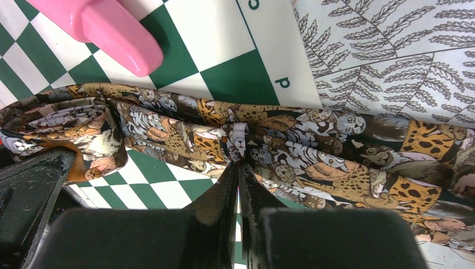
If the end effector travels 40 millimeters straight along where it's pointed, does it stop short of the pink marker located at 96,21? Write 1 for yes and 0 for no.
0

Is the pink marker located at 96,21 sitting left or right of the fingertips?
left

